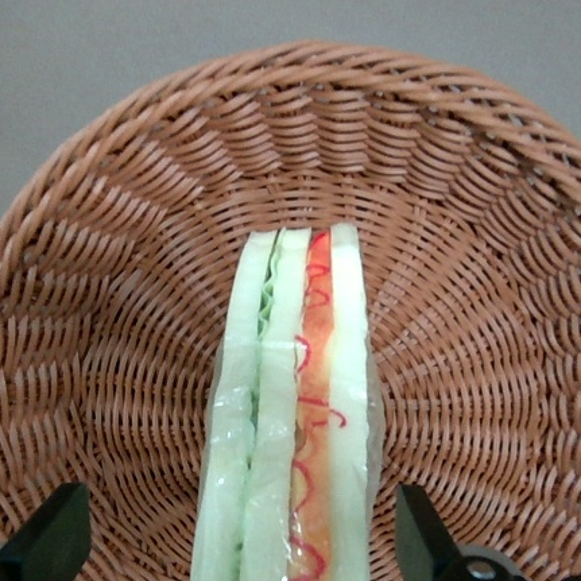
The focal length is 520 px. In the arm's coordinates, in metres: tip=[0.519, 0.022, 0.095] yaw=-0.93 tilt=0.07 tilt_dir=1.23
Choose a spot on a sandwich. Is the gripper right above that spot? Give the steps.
Sandwich: pixel (285, 440)
Going straight down, the gripper lands at: (246, 492)
Gap right in the image ≈ 0.012 m
Gap up in the image ≈ 0.018 m
Image right, in the arm's axes = (cos(yaw), sin(yaw)) = (cos(-0.93), sin(-0.93)) = (0.598, -0.802)
Image up, in the arm's axes = (-sin(yaw), cos(yaw)) = (0.802, 0.598)
Move = gap right × image right + gap up × image up = 0.012 × (0.598, -0.802) + 0.018 × (0.802, 0.598) = (0.022, 0.001) m
New position = tip + move = (0.519, 0.022) + (0.022, 0.001) = (0.541, 0.023) m
Length of the move = √(0.022² + 0.001²) = 0.022 m
Lined up (within 0.02 m)? 0.022 ≥ 0.02, so no
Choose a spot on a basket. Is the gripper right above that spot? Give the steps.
Basket: pixel (498, 196)
Going straight down, the gripper lands at: (246, 492)
Gap right in the image ≈ 0.097 m
Gap up in the image ≈ 0.098 m
Image right, in the arm's axes = (cos(yaw), sin(yaw)) = (cos(-0.93), sin(-0.93)) = (0.598, -0.802)
Image up, in the arm's axes = (-sin(yaw), cos(yaw)) = (0.802, 0.598)
Move = gap right × image right + gap up × image up = 0.097 × (0.598, -0.802) + 0.098 × (0.802, 0.598) = (0.137, -0.019) m
New position = tip + move = (0.519, 0.022) + (0.137, -0.019) = (0.656, 0.003) m
Length of the move = √(0.137² + (-0.019)²) = 0.138 m
Lined up (within 0.02 m)? 0.138 ≥ 0.02, so no
